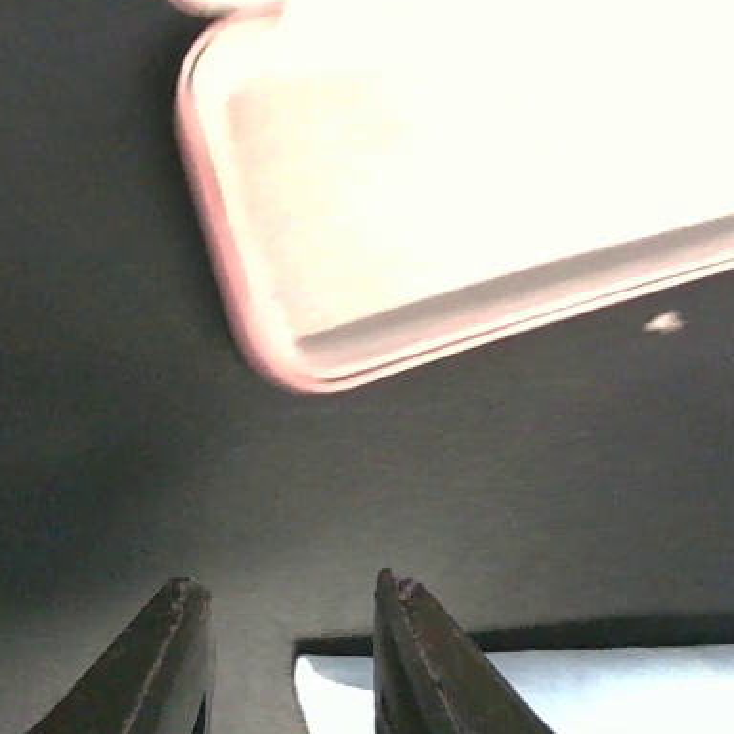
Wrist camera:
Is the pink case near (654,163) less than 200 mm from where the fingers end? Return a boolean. True
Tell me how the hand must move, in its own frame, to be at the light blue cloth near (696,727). 86 mm to the right / 70 mm down / 40 mm forward
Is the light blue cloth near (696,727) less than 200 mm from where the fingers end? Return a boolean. True
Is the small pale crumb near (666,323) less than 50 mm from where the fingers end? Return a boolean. False
